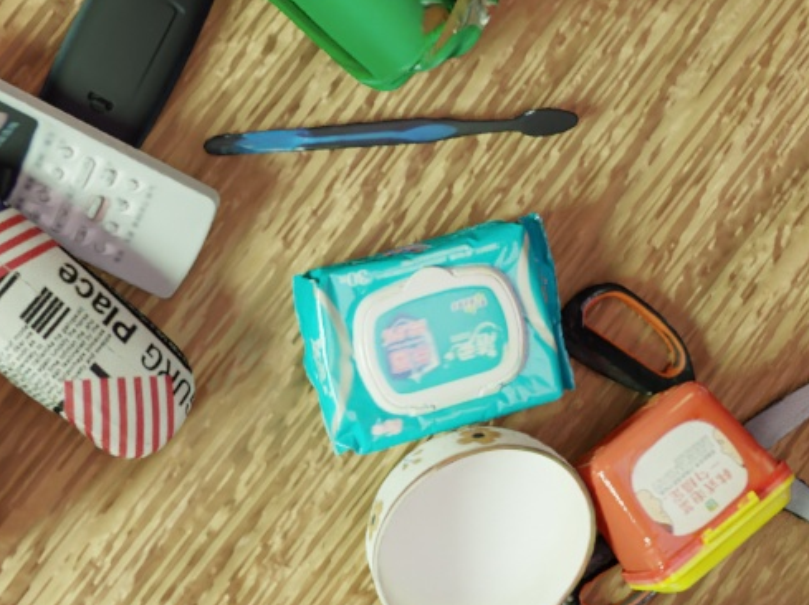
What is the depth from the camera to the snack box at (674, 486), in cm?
76.0
